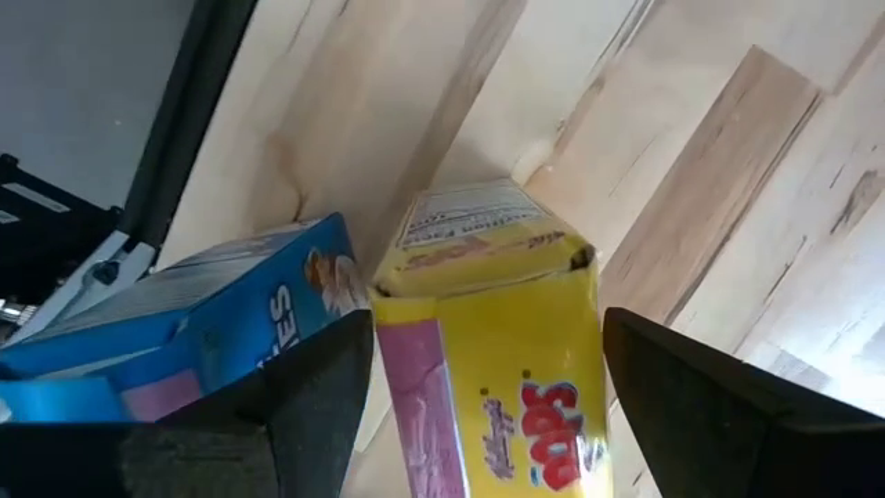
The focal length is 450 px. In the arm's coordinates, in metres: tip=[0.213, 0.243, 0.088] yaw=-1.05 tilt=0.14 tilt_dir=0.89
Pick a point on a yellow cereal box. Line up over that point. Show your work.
Yellow cereal box: at (483, 345)
Where the gripper would land: (493, 326)
Gap right in the picture ≈ -0.004 m
Gap up in the picture ≈ 0.008 m (as if seen from straight overhead; perspective puts the point's pixel below the landing spot)
Picture right, in the arm's axes = (cos(yaw), sin(yaw)) = (cos(-1.05), sin(-1.05)) = (0.498, -0.867)
Picture up, in the arm's axes = (-sin(yaw), cos(yaw)) = (0.867, 0.498)
Move = gap right × picture right + gap up × picture up = -0.004 × (0.498, -0.867) + 0.008 × (0.867, 0.498) = (0.005, 0.007) m
New position = tip + move = (0.213, 0.243) + (0.005, 0.007) = (0.218, 0.250) m
Length of the move = √(0.005² + 0.007²) = 0.009 m
Already lined up (within 0.02 m)? 0.009 < 0.02, so yes
